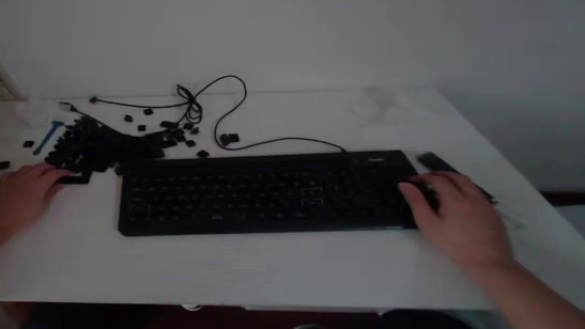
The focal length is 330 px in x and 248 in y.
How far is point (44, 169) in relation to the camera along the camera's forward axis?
0.407 meters

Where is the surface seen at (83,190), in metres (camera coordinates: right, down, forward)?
(-0.298, 0.062, 0.443)

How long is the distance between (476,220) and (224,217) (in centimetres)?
27.7

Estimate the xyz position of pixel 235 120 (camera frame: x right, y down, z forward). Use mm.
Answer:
(-94, -98, 582)

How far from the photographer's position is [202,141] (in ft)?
1.793

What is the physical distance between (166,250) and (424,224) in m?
0.315

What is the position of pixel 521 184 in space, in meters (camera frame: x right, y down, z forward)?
(0.283, 0.023, 0.610)

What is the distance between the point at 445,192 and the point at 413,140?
0.483 feet

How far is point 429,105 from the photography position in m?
0.691

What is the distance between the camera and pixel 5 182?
1.238 feet

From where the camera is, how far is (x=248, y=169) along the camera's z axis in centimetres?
53.4

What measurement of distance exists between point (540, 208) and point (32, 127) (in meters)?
0.759

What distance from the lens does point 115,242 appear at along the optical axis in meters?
0.421

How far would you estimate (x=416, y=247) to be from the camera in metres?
0.515

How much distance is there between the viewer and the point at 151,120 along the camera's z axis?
1.812 feet

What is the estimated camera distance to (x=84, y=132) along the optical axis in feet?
1.666
